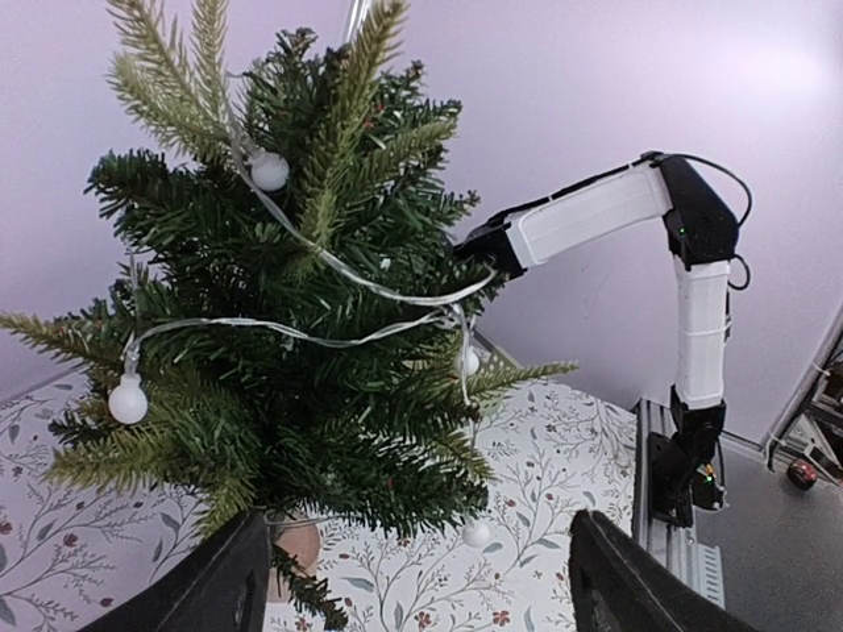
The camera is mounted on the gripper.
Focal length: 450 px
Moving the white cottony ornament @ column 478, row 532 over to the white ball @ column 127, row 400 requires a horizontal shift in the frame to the left.
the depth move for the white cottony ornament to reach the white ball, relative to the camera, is closer
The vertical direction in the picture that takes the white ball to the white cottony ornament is down.
